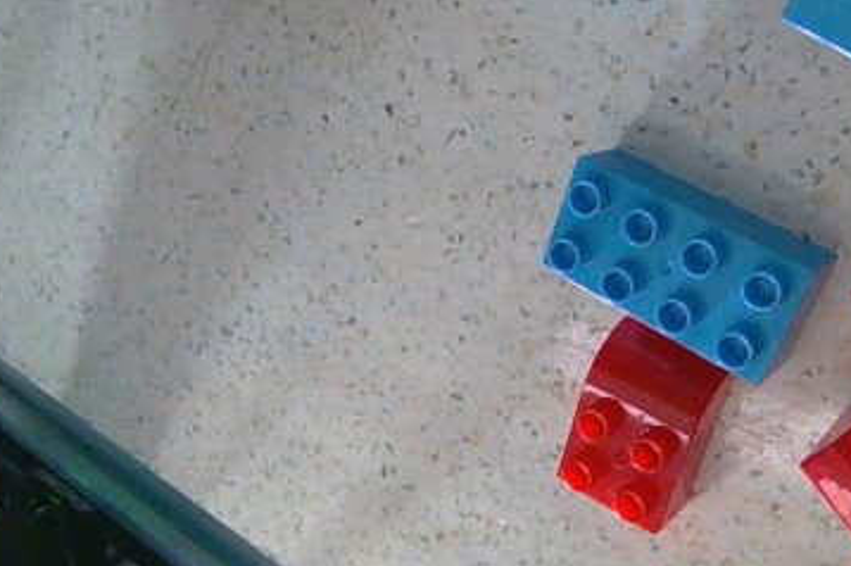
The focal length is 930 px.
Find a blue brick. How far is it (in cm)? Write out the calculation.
Pixel: (692, 265)
Opposite edges: (562, 207), (800, 321)
Size in pixels = sqrt((800 - 562)^2 + (321 - 207)^2) = 264 px
Actual size ≈ 6.2 cm
Distance = focal length * actual size / size in pixels = 930 * 6.2 / 264 = 21.8 cm
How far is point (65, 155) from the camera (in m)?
0.404
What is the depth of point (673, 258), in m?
0.223
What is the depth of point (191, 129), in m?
0.349
